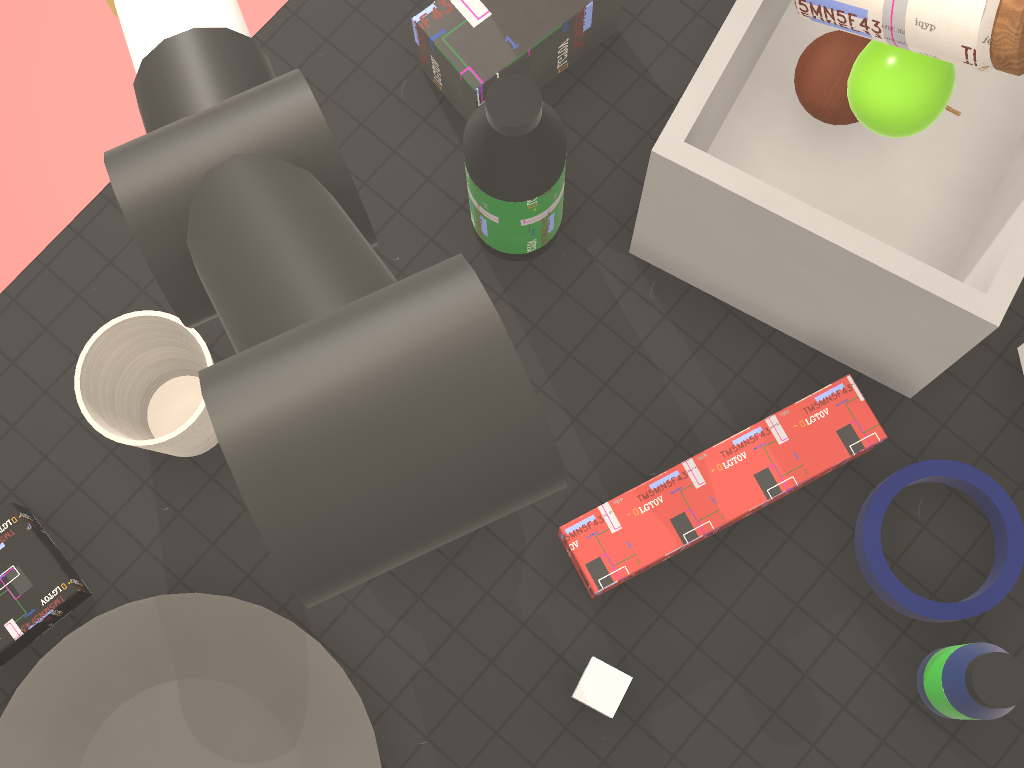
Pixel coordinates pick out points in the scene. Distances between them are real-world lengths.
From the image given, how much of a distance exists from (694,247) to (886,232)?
14.9cm

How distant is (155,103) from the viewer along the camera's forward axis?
55.2 centimetres

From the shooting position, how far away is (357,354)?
0.374 metres

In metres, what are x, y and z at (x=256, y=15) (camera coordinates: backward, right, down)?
(-1.905, -0.348, -0.502)

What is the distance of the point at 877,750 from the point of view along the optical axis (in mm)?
832

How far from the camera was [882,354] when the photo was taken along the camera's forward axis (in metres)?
0.835

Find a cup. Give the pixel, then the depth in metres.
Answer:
(146, 384), 0.867 metres

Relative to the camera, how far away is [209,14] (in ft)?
1.885

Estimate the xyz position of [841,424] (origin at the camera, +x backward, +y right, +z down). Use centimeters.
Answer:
(-83.5, 19.7, 2.4)

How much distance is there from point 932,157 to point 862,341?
0.160 m

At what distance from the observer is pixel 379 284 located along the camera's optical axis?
428mm

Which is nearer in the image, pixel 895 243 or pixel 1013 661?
pixel 1013 661

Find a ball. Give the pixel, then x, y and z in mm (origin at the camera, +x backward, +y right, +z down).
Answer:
[828, 76], at (-868, 196, -191)

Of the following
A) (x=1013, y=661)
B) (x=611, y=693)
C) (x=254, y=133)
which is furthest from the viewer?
(x=611, y=693)

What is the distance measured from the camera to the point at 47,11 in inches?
75.22

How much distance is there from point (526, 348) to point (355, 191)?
0.379 meters

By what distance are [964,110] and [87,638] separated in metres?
0.648

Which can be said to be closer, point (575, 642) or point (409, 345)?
point (409, 345)

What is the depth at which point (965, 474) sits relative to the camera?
84.4cm
